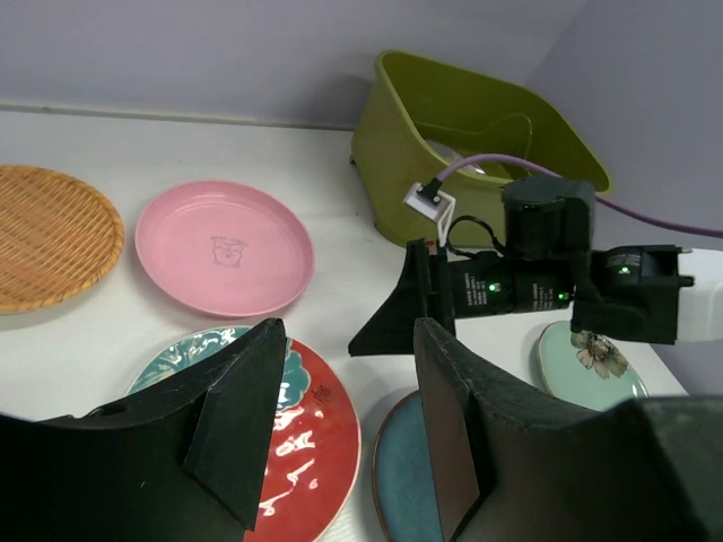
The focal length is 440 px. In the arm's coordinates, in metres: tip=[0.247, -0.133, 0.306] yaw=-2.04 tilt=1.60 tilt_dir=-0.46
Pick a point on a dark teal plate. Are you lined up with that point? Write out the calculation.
Dark teal plate: at (402, 482)
Spot straight below the gripper: (217, 516)
Offset right in the picture ≈ 0.167 m
Offset up in the picture ≈ 0.041 m
Picture right, in the arm's axes = (cos(yaw), sin(yaw)) = (cos(-2.04), sin(-2.04)) = (-0.452, -0.892)
Picture up, in the arm's axes = (-sin(yaw), cos(yaw)) = (0.892, -0.452)
Move = offset right * picture right + offset up * picture up = 0.167 * (-0.452, -0.892) + 0.041 * (0.892, -0.452) = (-0.039, -0.167) m
New position = tip + move = (0.247, -0.133) + (-0.039, -0.167) = (0.208, -0.300) m
Distance to move = sqrt((-0.039)^2 + (-0.167)^2) = 0.171 m
Lined up (within 0.02 m)? 0.171 >= 0.02, so no
